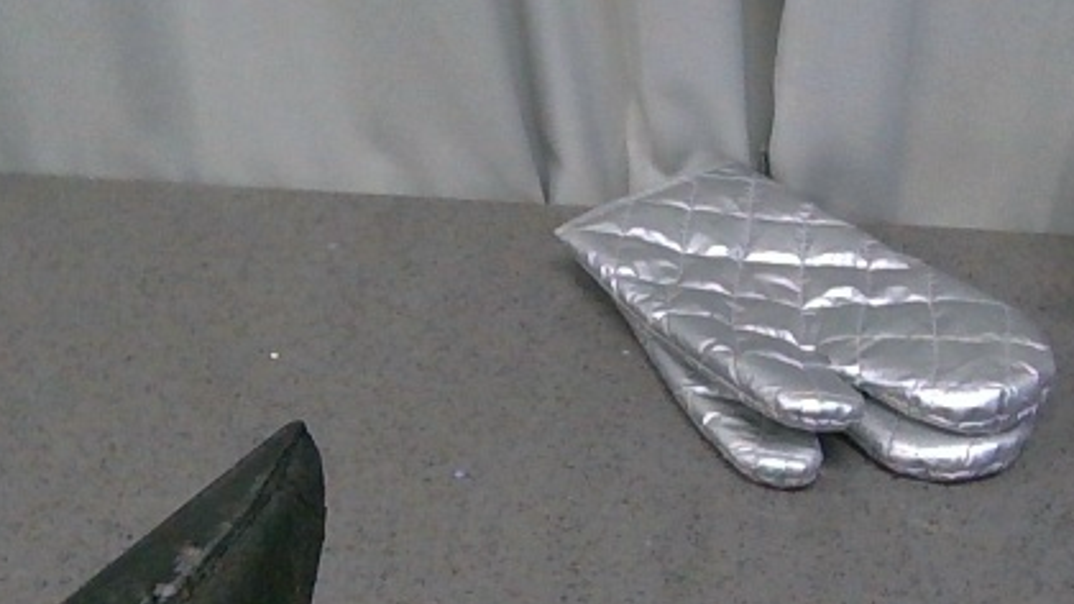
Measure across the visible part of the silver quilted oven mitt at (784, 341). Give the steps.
Physical span ≈ 27.5 cm
Endpoints: (564, 226), (1010, 460)
Span in pixels = √((1010 − 564)² + (460 − 226)²) = 504 px
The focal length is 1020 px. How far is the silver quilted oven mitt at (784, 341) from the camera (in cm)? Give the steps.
Distance = focal length × physical span / span in pixels = 1020 × 27.5 / 504 = 55.7 cm
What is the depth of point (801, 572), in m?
0.44
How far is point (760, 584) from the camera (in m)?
0.44
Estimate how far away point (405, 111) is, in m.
0.67
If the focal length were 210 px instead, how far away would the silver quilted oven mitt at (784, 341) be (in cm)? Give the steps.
Distance = focal length × physical span / span in pixels = 210 × 27.5 / 504 = 11.5 cm
